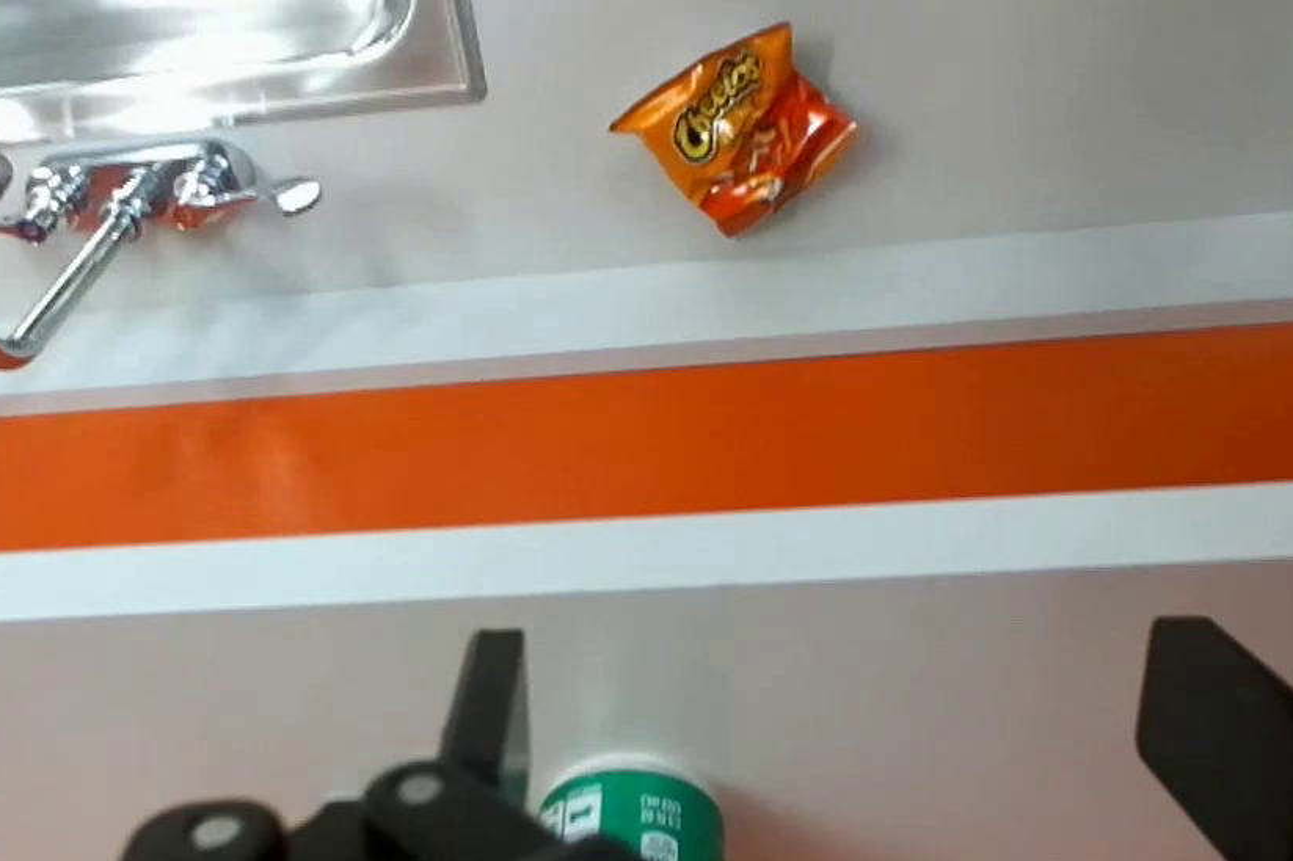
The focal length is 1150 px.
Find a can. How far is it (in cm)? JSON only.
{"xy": [659, 810], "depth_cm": 32.4}
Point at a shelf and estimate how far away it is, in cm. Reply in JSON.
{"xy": [74, 741], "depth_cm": 34.2}
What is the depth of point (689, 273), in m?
0.77
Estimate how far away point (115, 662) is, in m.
0.32
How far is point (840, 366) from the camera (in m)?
0.71
